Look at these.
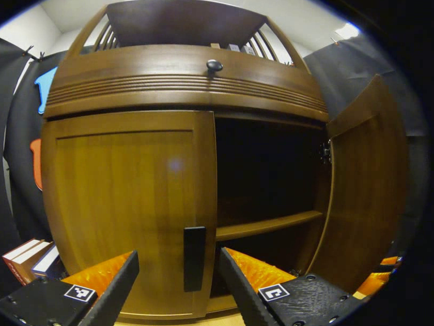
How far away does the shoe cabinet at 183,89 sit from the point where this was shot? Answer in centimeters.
Maybe 20.5 centimetres.
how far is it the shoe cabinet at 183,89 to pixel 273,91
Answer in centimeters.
approx 14.7 centimetres
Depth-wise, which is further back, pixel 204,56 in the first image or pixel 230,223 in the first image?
Pixel 230,223 in the first image, I'd say.
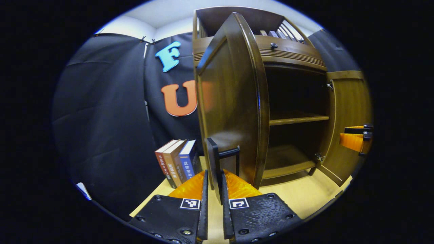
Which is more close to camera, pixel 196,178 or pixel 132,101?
Pixel 196,178 is nearer the lens.
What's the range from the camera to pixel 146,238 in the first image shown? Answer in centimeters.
Close to 20.1 centimetres.
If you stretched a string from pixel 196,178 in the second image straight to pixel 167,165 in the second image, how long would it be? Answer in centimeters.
roughly 33.5 centimetres
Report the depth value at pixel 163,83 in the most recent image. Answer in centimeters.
70.1 centimetres from the camera.
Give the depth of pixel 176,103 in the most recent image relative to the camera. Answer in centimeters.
I'd say 72.6 centimetres.
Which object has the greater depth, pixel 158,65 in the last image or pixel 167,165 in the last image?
That's pixel 158,65 in the last image.
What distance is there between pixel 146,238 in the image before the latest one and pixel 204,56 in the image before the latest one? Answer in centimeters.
Approximately 32.2 centimetres.
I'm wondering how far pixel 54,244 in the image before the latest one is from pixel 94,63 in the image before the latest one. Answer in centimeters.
Best guess: 48.4 centimetres.
